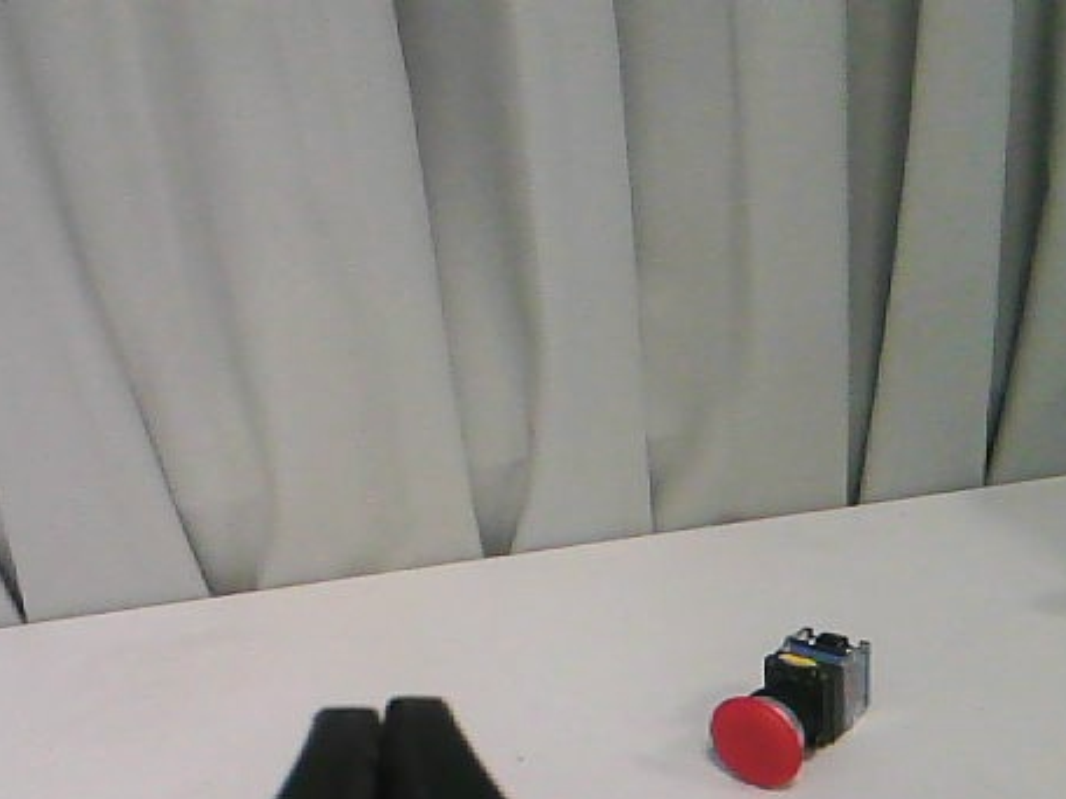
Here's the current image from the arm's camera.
depth to the red cap:
17.2 in
